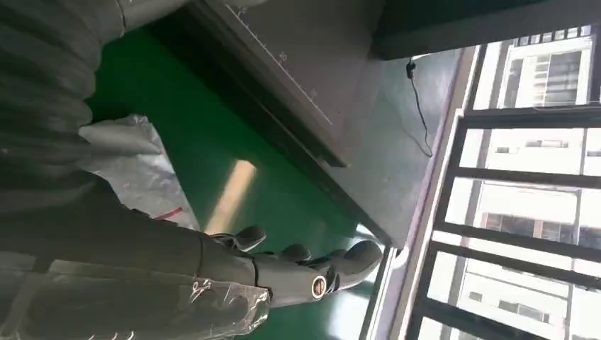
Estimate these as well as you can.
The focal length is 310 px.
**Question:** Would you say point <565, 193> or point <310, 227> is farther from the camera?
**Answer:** Point <565, 193>

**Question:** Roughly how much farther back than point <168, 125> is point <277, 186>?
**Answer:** Roughly 99 millimetres

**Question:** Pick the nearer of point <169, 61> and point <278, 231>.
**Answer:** Point <169, 61>

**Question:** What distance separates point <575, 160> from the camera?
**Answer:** Roughly 1856 millimetres

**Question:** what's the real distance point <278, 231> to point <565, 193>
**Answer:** Roughly 2217 millimetres

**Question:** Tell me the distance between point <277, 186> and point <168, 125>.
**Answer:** Roughly 140 millimetres

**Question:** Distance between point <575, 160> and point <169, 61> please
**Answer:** Roughly 2405 millimetres

